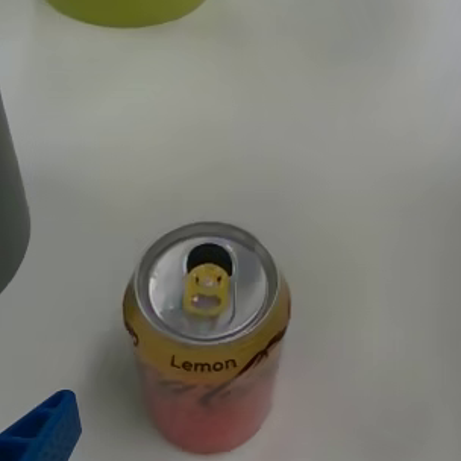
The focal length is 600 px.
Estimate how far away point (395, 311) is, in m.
0.373
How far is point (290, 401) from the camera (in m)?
0.331
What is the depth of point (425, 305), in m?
0.377
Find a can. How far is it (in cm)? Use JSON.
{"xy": [205, 326], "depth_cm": 21.8}
